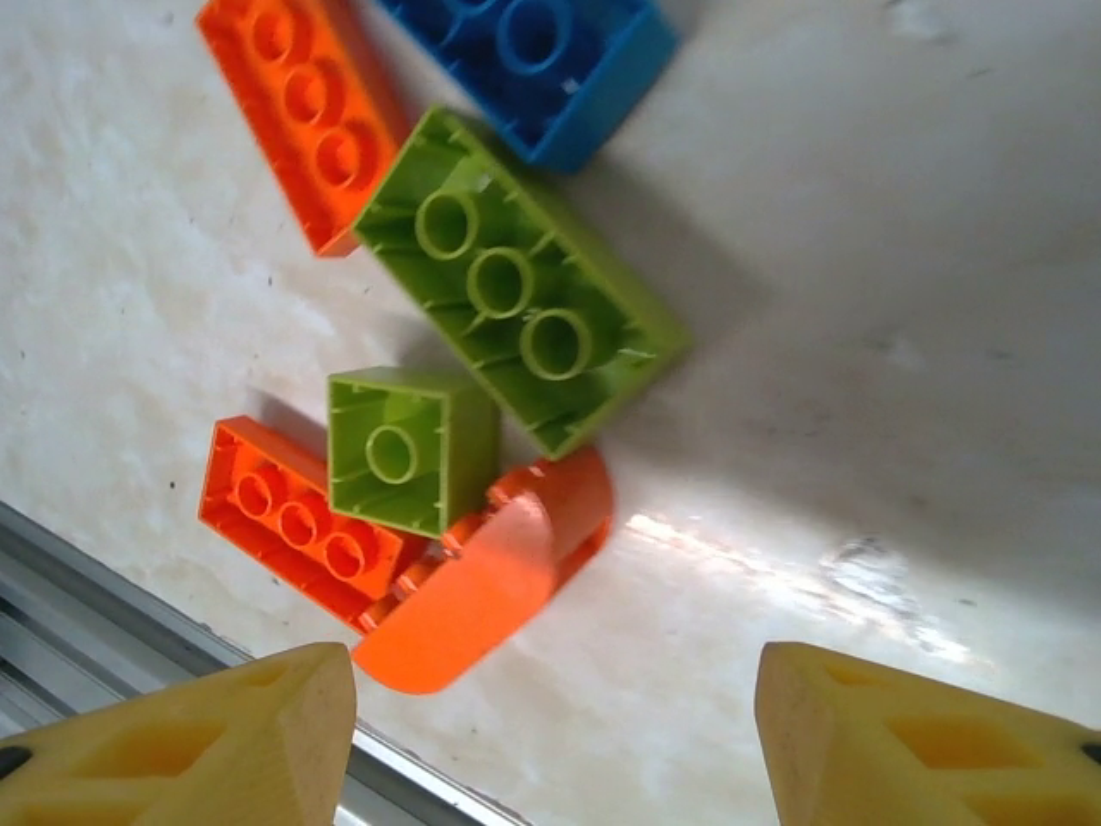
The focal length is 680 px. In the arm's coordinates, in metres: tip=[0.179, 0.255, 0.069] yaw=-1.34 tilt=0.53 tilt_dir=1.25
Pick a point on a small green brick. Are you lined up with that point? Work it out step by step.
Small green brick: pixel (410, 451)
Spot straight below the gripper: (674, 541)
Error right in the image ≈ -0.054 m
Error up in the image ≈ 0.018 m
Image right, in the arm's axes = (cos(yaw), sin(yaw)) = (cos(-1.34), sin(-1.34)) = (0.229, -0.973)
Image up, in the arm's axes = (-sin(yaw), cos(yaw)) = (0.973, 0.229)
Move = error right × image right + error up × image up = -0.054 × (0.229, -0.973) + 0.018 × (0.973, 0.229) = (0.005, 0.057) m
Target = tip + move = (0.179, 0.255) + (0.005, 0.057) = (0.184, 0.312) m
Length of the move = √(0.005² + 0.057²) = 0.057 m
Lined up (within 0.02 m)? 0.057 ≥ 0.02, so no
